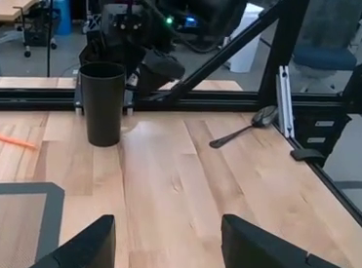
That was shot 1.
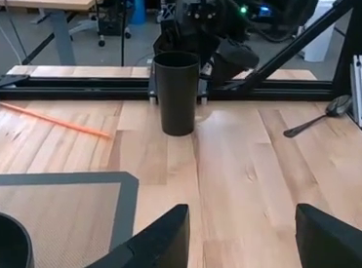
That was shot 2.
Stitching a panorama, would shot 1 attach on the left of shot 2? no
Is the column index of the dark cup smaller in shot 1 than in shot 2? yes
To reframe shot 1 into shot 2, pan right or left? left
